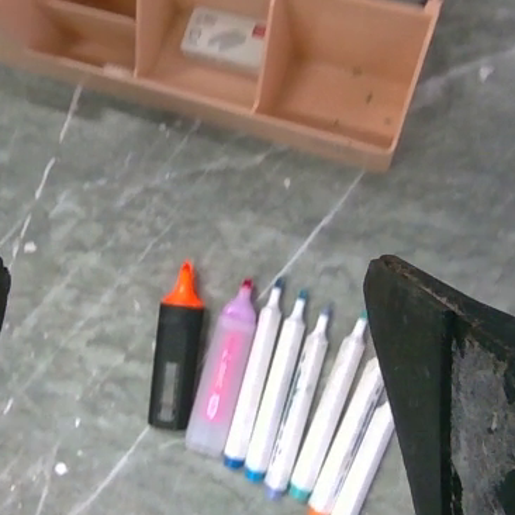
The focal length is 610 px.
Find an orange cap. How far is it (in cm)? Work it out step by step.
Pixel: (182, 299)
Endpoints: (182, 305), (188, 261)
Apparent size = sqrt((188 - 182)^2 + (305 - 261)^2) = 44 px
Actual size: about 2.8 cm
Depth = focal length * actual size / apparent size = 610 * 2.8 / 44 = 38.8 cm
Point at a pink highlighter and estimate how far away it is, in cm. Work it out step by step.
Pixel: (224, 372)
Endpoints: (202, 453), (246, 278)
Apparent size = sqrt((246 - 202)^2 + (453 - 278)^2) = 180 px
Actual size: about 10.4 cm
Depth = focal length * actual size / apparent size = 610 * 10.4 / 180 = 35.2 cm
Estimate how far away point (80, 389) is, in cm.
38.4
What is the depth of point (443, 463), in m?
0.10
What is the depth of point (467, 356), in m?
0.09
